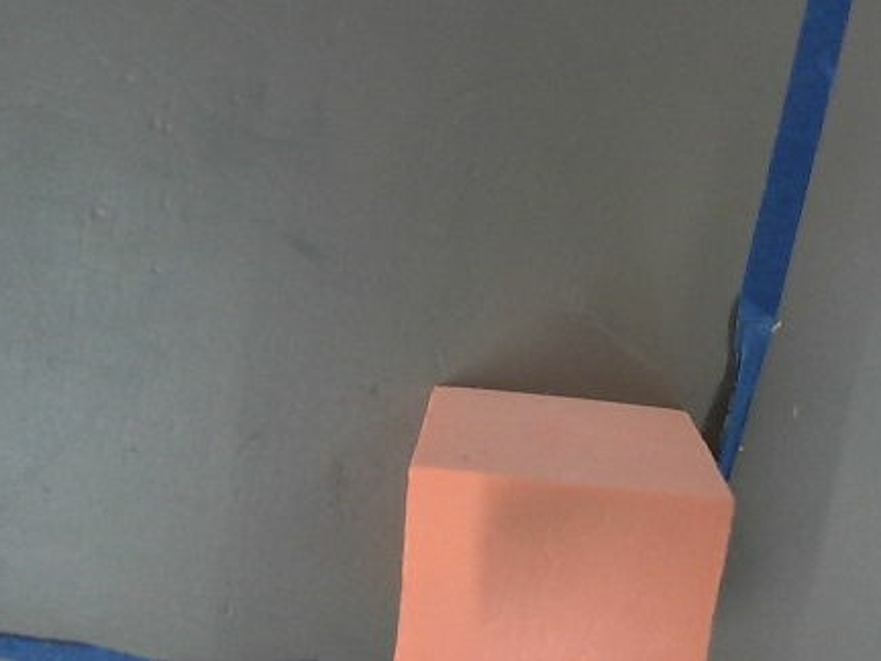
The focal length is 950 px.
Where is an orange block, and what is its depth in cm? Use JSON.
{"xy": [569, 521], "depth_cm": 17.4}
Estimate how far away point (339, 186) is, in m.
0.218
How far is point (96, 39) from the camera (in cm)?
21.1
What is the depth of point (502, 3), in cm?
20.9
